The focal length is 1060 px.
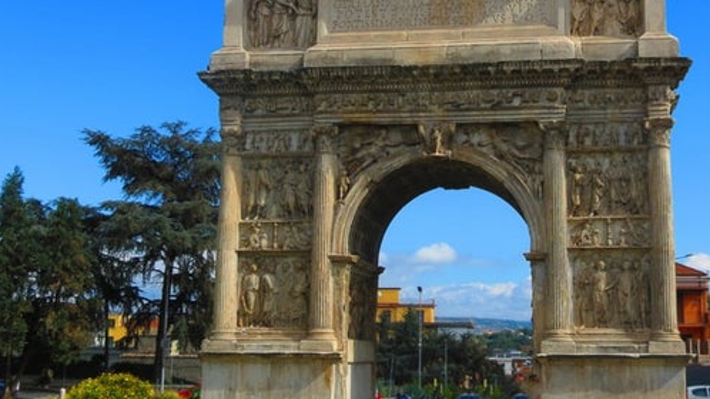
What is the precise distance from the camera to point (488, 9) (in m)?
23.6

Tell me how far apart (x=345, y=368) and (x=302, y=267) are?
2.41 meters

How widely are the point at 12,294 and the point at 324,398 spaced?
83.7 feet

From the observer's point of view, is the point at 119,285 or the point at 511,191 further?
the point at 119,285

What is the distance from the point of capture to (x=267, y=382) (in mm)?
23161

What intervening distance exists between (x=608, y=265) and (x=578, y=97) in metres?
3.73

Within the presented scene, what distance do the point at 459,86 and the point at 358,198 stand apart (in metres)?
3.36

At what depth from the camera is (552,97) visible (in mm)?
22719

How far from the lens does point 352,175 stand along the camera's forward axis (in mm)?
23723

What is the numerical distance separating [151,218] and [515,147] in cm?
2627

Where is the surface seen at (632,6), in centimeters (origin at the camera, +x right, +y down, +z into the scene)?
(619, -431, 2317)

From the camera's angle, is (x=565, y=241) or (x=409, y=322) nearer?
(x=565, y=241)

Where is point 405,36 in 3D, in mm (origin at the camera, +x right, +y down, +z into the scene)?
(1137, -3676, 23731)

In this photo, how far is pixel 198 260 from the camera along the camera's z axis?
4738cm

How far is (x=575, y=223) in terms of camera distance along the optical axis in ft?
74.6

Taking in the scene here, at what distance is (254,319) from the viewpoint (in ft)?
78.4

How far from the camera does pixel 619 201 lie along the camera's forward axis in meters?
22.7

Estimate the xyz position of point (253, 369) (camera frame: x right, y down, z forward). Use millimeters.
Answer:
(-2181, 3664, 23283)

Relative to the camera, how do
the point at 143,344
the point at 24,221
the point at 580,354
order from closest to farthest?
the point at 580,354
the point at 24,221
the point at 143,344

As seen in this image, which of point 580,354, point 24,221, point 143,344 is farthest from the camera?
point 143,344

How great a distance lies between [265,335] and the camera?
23.6 meters

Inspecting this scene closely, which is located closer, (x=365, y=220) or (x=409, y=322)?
(x=365, y=220)

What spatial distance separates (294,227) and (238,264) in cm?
149
